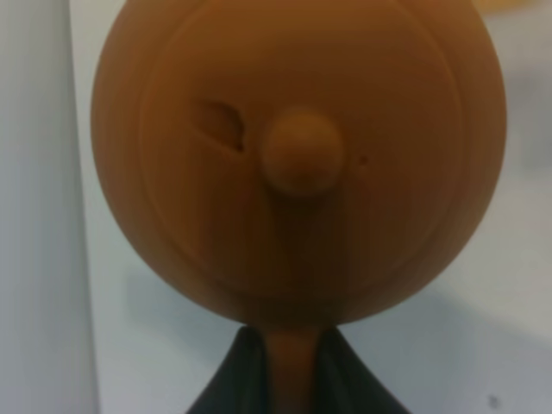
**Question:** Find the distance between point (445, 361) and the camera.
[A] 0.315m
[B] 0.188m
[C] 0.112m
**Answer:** [B] 0.188m

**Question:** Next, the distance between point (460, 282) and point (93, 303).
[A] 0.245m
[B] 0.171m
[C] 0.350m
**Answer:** [B] 0.171m

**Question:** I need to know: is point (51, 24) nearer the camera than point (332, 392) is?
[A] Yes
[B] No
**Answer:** [B] No

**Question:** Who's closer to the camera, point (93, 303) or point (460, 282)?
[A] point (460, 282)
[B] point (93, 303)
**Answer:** [A] point (460, 282)

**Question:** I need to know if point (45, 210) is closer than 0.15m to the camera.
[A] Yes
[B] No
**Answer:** [B] No

